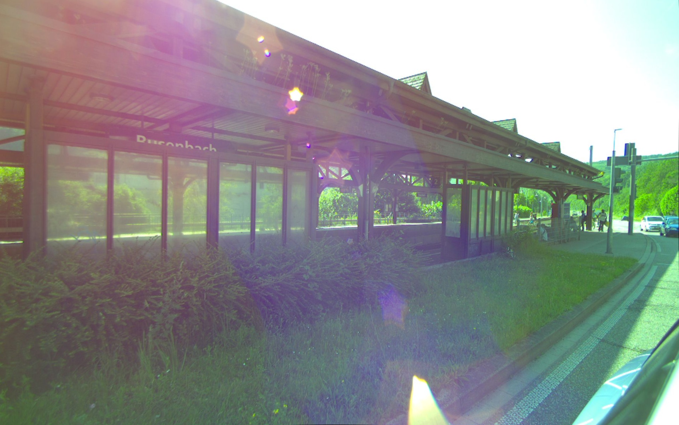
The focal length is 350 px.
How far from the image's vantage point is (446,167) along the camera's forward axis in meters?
12.9

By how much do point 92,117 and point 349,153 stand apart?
565 centimetres

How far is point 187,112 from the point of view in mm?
5210

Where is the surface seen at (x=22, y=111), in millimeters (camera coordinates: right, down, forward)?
(-4856, -1444, 5457)

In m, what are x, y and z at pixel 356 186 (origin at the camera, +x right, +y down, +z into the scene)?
(0.57, -0.56, 9.17)

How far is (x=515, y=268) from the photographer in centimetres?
811

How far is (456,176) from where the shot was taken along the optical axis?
615 inches

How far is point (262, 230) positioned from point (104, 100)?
2645 millimetres

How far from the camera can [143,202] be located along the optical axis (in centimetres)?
429

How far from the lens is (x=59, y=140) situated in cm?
369

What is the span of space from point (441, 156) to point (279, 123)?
5.35m

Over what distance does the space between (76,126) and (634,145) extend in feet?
108

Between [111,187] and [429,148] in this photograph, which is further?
[429,148]

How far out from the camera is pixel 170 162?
4494 mm

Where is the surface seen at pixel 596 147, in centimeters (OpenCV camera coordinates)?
(3674, -819, 4943)

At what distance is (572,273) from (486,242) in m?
3.97

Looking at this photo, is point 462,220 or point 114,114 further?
point 462,220

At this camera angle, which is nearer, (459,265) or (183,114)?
(183,114)

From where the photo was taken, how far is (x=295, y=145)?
302 inches

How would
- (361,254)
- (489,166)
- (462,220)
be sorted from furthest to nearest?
(489,166)
(462,220)
(361,254)

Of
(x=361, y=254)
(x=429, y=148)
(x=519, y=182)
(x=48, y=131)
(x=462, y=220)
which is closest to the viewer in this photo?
(x=48, y=131)

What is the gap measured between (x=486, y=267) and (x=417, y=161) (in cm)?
399

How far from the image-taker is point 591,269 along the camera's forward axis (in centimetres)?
823
